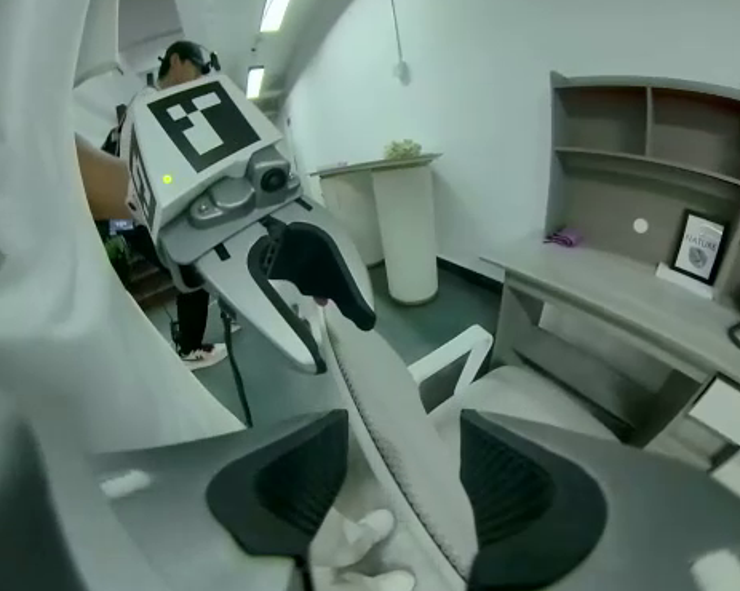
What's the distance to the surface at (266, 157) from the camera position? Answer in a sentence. The camera sees the surface at (266, 157) at a depth of 13.3cm.
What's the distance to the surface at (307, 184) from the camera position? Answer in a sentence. The camera sees the surface at (307, 184) at a depth of 401.9cm.
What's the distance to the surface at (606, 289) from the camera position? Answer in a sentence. The camera sees the surface at (606, 289) at a depth of 45.6cm.
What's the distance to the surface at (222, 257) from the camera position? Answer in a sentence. The camera sees the surface at (222, 257) at a depth of 13.6cm.
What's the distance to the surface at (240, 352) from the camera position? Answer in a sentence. The camera sees the surface at (240, 352) at a depth of 124.3cm.
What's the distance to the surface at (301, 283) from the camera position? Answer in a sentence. The camera sees the surface at (301, 283) at a depth of 19.2cm.
